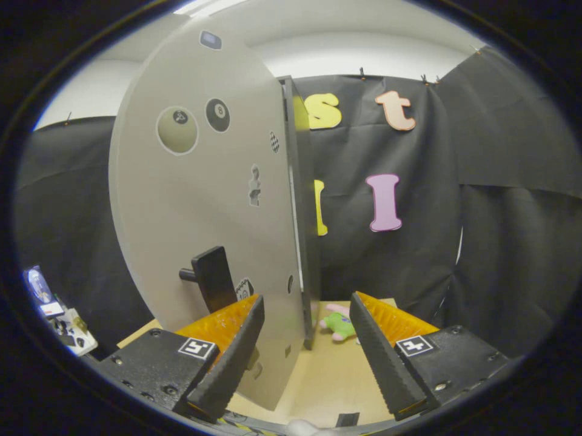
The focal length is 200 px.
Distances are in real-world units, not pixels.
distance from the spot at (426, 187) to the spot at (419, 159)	16.8 cm.
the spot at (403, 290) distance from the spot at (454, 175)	80.2 cm.
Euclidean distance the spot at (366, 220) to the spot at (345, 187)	21.3 cm.
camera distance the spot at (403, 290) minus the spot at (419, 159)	12.3 cm.
